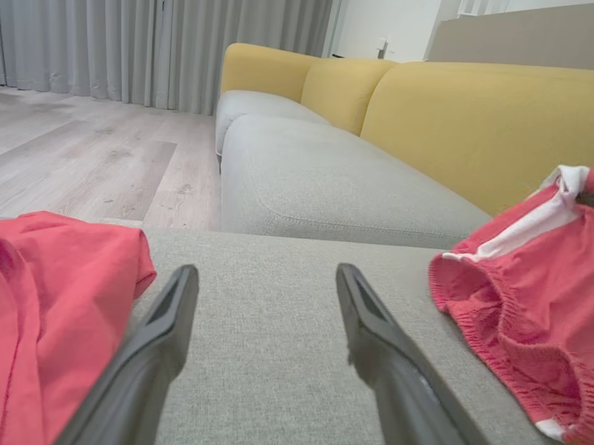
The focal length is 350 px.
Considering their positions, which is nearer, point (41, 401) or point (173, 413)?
point (41, 401)

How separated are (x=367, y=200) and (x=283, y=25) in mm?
3152

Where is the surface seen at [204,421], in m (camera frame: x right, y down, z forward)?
(-0.047, 0.102, 0.167)

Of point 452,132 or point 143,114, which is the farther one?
point 143,114

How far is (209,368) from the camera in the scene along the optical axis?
0.20 m

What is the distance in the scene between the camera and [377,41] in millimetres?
2324

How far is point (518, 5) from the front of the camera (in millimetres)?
1642

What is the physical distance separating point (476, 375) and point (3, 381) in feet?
0.89

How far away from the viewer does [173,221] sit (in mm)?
1196

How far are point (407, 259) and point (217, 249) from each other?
21.7 centimetres

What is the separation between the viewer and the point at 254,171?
77.8 cm

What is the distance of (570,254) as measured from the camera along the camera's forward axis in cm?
31.1

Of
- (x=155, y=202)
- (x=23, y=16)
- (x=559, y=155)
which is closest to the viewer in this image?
(x=559, y=155)

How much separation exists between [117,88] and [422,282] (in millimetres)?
3552

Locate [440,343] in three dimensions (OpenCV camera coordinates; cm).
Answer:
(10.8, 9.2, 26.7)

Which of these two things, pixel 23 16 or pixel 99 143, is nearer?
pixel 99 143

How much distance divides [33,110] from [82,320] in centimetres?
287.8

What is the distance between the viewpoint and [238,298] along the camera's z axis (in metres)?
0.27

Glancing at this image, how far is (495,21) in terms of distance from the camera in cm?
140.9

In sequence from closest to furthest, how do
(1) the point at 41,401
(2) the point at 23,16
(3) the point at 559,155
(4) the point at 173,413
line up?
(1) the point at 41,401, (4) the point at 173,413, (3) the point at 559,155, (2) the point at 23,16

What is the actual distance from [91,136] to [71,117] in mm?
511

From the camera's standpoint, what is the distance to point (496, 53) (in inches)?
54.52

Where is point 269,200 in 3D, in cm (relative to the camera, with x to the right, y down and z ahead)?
(-4.9, -3.9, 63.0)
